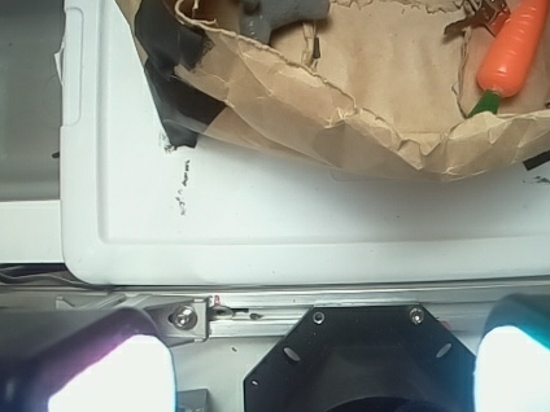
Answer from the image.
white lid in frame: True.
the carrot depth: 24.9 centimetres.
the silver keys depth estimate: Not in this picture.
